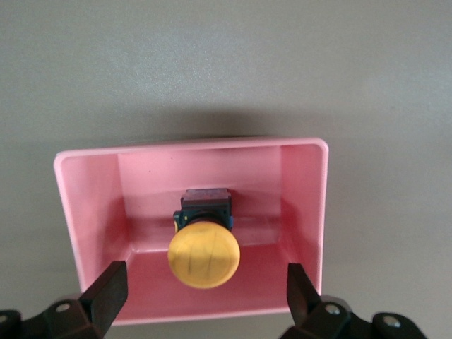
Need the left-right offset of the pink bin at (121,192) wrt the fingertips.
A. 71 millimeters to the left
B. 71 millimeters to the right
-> A
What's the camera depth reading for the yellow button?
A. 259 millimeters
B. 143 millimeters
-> B
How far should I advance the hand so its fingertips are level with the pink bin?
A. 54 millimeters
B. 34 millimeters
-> A
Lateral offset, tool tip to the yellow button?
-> 2 millimeters to the left
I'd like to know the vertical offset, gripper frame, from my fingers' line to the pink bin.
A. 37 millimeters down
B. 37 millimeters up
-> B
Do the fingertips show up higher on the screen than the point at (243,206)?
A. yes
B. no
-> B
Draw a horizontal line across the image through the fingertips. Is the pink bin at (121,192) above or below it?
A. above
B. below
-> A
